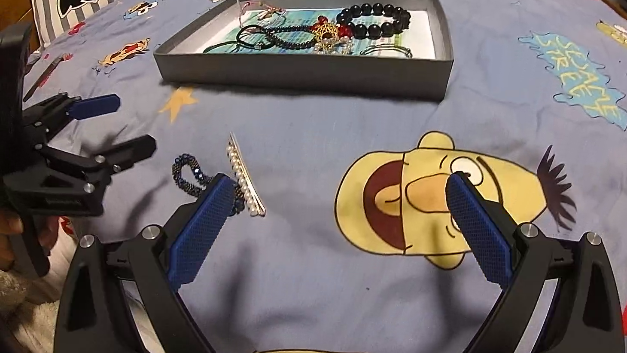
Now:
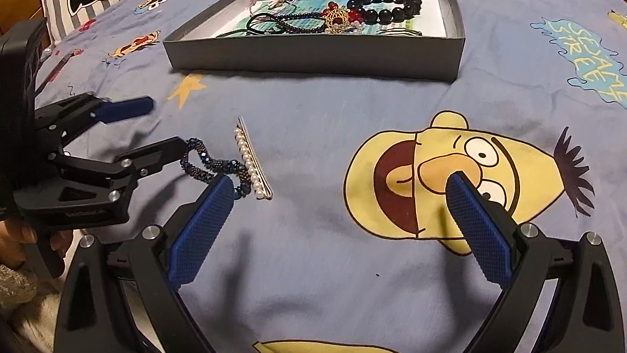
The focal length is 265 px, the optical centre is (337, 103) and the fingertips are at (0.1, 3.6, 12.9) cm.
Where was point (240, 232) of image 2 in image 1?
[236, 247]
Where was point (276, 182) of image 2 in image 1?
[269, 199]
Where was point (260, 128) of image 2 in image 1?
[252, 145]
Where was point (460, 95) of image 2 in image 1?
[447, 115]
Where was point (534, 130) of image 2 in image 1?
[519, 149]
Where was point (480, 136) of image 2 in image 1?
[466, 156]
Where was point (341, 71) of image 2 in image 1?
[332, 89]
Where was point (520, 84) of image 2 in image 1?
[507, 103]
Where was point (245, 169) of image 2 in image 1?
[238, 187]
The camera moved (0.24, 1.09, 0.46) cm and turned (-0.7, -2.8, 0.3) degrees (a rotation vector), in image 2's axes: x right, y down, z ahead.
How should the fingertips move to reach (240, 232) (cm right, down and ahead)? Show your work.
Match in image 1: (236, 247)
Lens distortion: too large to triangulate
Depth by eye ≈ 13.5 cm
Right of the camera ≈ -5.7 cm
Down from the camera ≈ 7.6 cm
Offset = (right, down, depth) − fingertips = (-5.7, 7.6, 13.5) − (0.1, 3.6, 12.9) = (-5.8, 4.0, 0.6) cm
Between the fingers? no
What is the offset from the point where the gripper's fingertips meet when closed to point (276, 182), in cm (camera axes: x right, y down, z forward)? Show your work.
Match in image 1: (269, 199)
Lens distortion: too large to triangulate
Depth by eye ≈ 15.4 cm
Right of the camera ≈ -3.7 cm
Down from the camera ≈ 4.8 cm
Offset = (right, down, depth) − fingertips = (-3.7, 4.8, 15.4) − (0.1, 3.6, 12.9) = (-3.8, 1.2, 2.5) cm
Between the fingers? no
